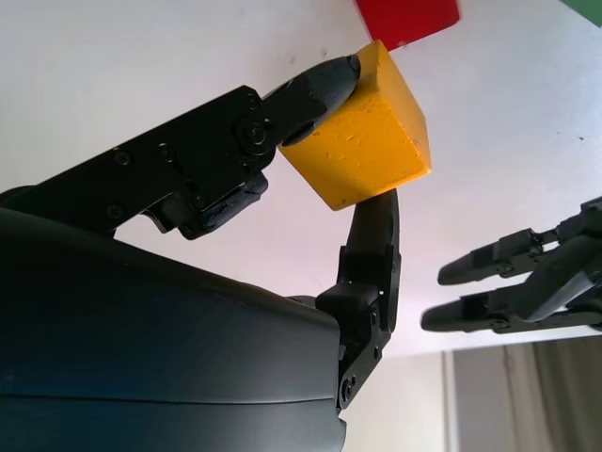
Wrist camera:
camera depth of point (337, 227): 438 millimeters
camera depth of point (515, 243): 298 millimeters
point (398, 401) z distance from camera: 980 millimeters
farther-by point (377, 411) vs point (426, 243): 498 millimeters
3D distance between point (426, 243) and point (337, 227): 110 millimeters
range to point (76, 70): 311 millimeters
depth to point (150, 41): 279 millimeters
